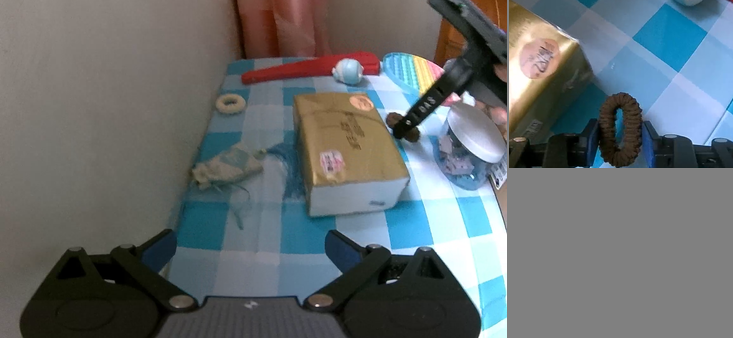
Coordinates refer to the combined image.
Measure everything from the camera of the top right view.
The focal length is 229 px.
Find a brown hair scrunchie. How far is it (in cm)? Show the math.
Pixel: (606, 132)
Edge pixels: (620, 92), (620, 167)
Size in pixels = 167 − 92 = 75 px
True size ≈ 5.0 cm
Depth = focal length × true size / size in pixels = 229 × 5.0 / 75 = 15.3 cm
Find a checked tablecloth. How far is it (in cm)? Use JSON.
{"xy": [671, 37], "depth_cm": 21.0}
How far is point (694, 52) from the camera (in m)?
0.204
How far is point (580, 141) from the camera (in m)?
0.111
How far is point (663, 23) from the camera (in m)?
0.216
